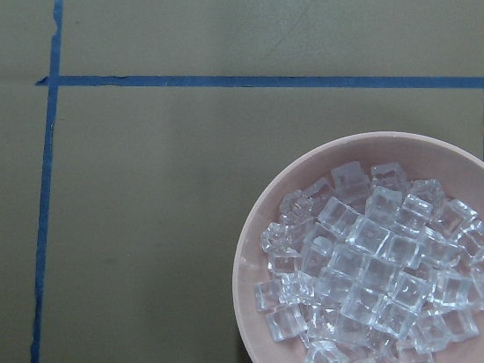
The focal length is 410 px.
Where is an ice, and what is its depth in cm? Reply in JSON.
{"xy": [286, 323], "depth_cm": 31.2}
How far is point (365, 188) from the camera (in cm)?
31.5
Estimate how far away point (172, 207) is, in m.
0.381
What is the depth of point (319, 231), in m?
0.318
